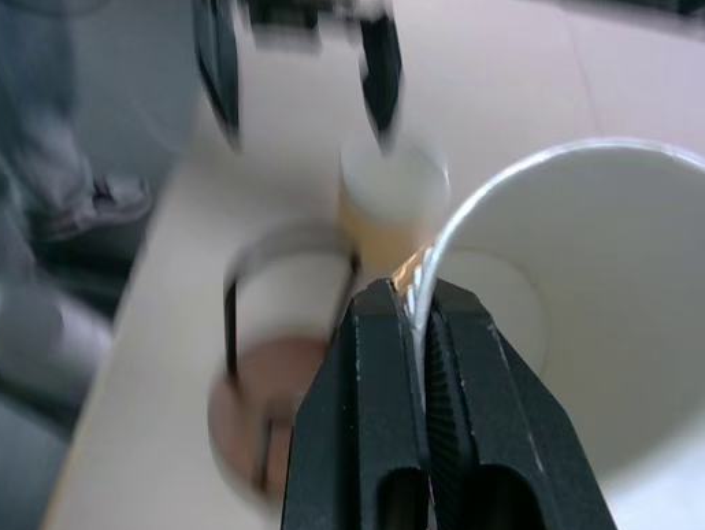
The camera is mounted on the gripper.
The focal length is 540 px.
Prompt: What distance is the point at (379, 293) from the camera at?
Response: approx. 81 mm

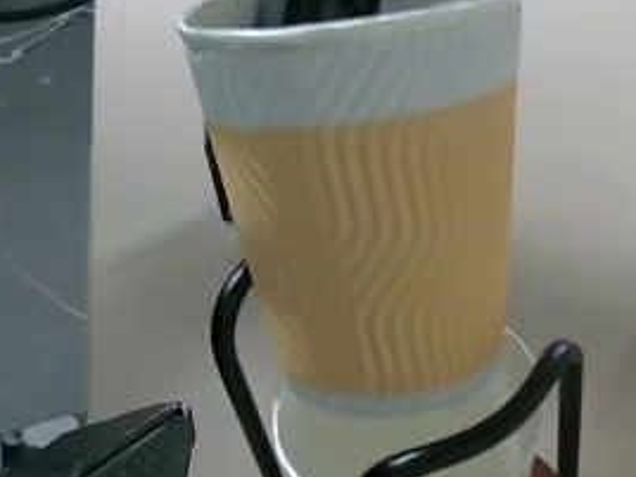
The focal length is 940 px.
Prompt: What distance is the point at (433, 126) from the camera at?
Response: approx. 172 mm

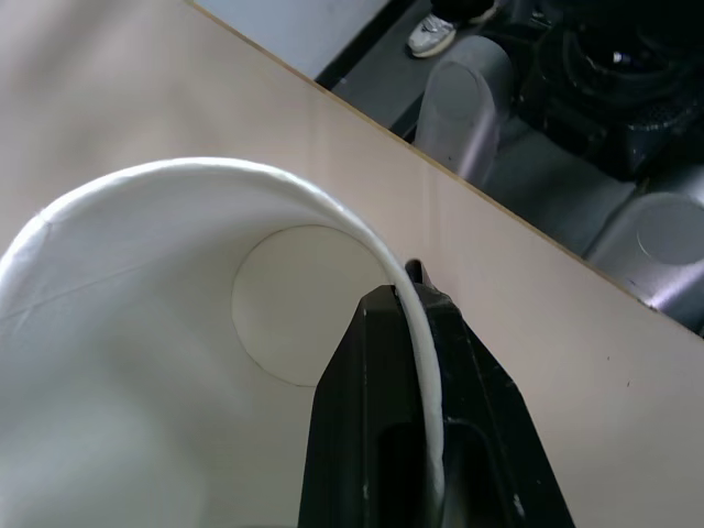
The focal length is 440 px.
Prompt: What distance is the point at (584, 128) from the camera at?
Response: approx. 406 mm

